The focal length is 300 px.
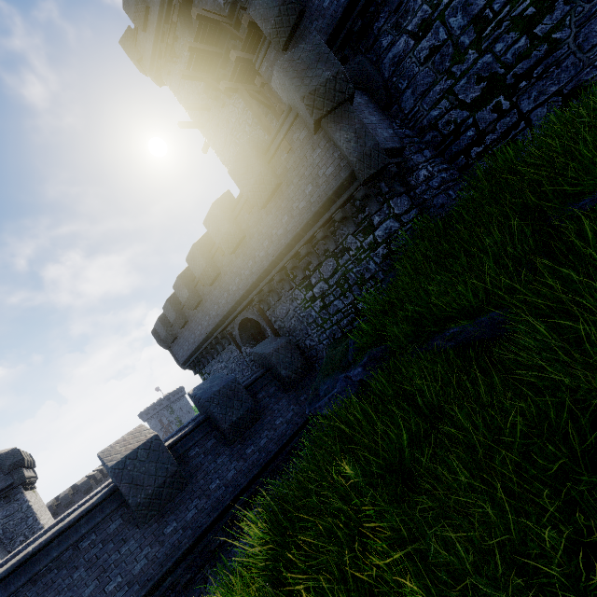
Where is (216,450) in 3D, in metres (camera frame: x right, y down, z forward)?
(-2.69, 5.00, 9.84)

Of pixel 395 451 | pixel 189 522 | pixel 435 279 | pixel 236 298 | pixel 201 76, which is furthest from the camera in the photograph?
pixel 201 76

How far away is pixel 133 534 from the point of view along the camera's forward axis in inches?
311

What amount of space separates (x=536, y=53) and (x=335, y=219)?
20.9 feet

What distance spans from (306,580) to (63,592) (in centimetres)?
735

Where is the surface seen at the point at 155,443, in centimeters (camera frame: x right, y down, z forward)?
(-412, 418, 859)

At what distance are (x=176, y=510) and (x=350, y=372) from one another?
21.3 feet

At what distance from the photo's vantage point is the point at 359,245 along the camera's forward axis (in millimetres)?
9633

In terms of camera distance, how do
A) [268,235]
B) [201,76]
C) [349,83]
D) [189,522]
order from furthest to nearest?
[201,76] → [268,235] → [189,522] → [349,83]

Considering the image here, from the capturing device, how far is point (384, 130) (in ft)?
30.0

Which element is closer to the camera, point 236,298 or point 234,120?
point 236,298

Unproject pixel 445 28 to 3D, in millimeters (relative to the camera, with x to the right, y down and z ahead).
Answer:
(4145, -7619, 8422)

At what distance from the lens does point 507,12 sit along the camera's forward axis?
24.8 ft

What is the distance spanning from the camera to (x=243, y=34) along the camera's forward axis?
568 inches

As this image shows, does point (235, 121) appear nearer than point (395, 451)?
No

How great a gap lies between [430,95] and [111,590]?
16.0 metres

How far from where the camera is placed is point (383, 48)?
9.52 metres

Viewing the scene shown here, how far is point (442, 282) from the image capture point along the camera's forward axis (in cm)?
548

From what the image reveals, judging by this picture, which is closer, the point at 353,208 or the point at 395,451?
the point at 395,451

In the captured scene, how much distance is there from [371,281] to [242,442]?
7100 mm

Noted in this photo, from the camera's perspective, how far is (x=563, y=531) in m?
2.65

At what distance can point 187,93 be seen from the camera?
60.3 feet

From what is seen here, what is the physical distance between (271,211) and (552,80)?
331 inches
